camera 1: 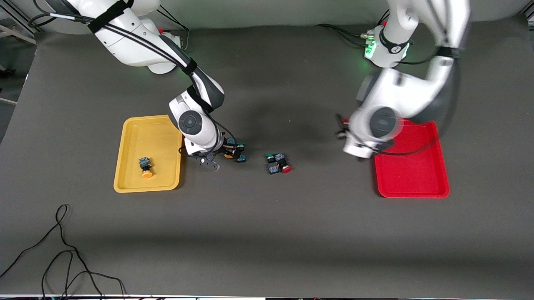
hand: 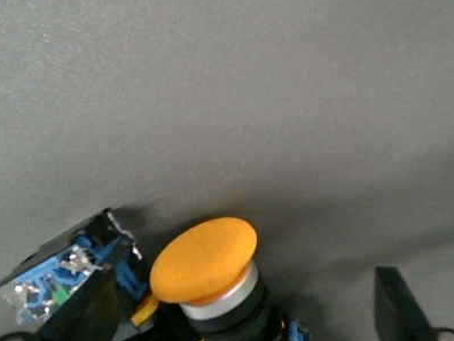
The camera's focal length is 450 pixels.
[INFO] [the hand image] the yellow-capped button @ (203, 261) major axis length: 4.0 cm
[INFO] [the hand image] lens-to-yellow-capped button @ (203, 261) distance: 14.8 cm
